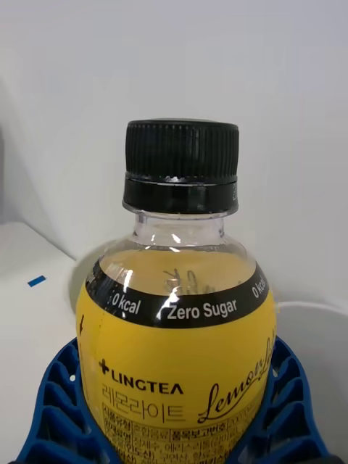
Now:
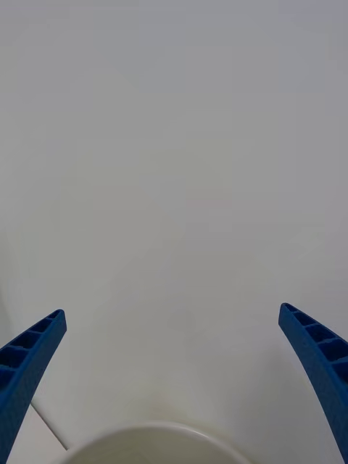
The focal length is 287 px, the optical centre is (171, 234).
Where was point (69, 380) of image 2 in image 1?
[95, 232]
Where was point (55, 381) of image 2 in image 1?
[84, 235]
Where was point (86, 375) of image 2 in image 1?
[107, 225]
